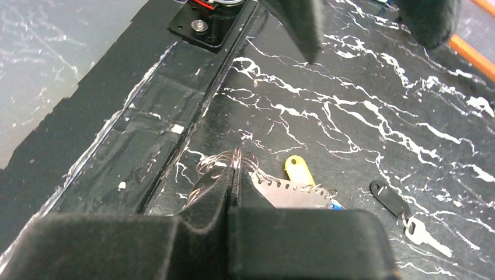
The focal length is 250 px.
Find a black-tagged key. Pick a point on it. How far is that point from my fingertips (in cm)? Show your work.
Where the fingertips would meet: pixel (234, 172), depth ~ 14.9 cm
Black-tagged key: pixel (390, 199), depth ~ 26.9 cm
Ahead = object depth - fingertip depth = 26.9 - 14.9 = 12.0 cm
Right of the fingertips ~ 16.1 cm
Down from the fingertips ~ 4.3 cm
Straight-line distance = sqrt(ahead**2 + right**2 + down**2) = sqrt(12.0**2 + 16.1**2 + 4.3**2) = 20.5 cm
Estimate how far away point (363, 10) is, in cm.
41.7
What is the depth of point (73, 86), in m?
0.253
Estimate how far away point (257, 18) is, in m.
0.354
